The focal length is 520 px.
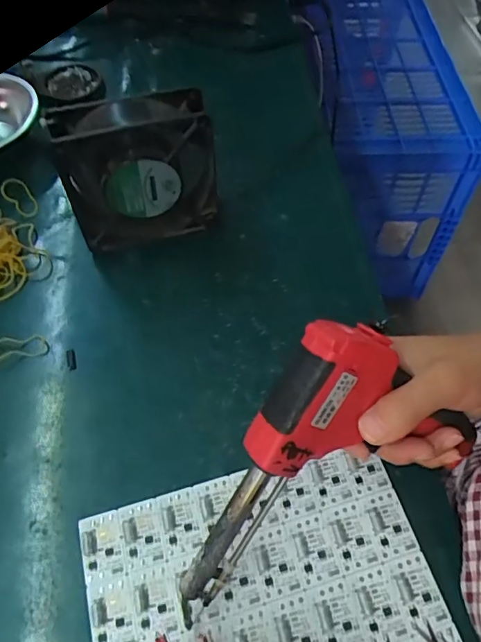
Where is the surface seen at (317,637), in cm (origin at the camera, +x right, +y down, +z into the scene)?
(4.4, 18.4, 30.0)

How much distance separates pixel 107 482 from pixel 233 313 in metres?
0.161

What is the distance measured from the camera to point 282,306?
1.412 ft

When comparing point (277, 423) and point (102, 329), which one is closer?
point (277, 423)

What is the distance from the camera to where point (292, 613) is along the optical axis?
1.004ft

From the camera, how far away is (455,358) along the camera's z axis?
282 millimetres

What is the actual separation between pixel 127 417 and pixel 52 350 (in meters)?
0.086

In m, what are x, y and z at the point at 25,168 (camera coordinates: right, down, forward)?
(-0.211, -0.149, 0.505)

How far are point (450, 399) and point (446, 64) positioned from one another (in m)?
1.028

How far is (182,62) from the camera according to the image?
66.6 cm

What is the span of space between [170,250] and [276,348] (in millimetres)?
146

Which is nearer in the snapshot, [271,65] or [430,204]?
[271,65]

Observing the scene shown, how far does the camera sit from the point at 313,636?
300mm

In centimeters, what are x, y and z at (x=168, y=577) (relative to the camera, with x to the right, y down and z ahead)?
(-4.4, 15.8, 31.8)

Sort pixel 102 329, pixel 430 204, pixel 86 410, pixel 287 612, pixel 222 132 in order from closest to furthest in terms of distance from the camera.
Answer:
pixel 287 612, pixel 86 410, pixel 102 329, pixel 222 132, pixel 430 204

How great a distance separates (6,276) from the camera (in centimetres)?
44.1

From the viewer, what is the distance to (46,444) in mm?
367

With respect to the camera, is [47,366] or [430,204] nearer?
[47,366]

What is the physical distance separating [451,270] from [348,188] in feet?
1.897

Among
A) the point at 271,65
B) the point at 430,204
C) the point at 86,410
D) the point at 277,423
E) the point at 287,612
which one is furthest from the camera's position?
the point at 430,204

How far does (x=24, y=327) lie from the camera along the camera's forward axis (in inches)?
16.50

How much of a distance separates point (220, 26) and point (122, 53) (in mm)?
128

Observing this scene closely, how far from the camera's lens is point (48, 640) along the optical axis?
30.3 cm
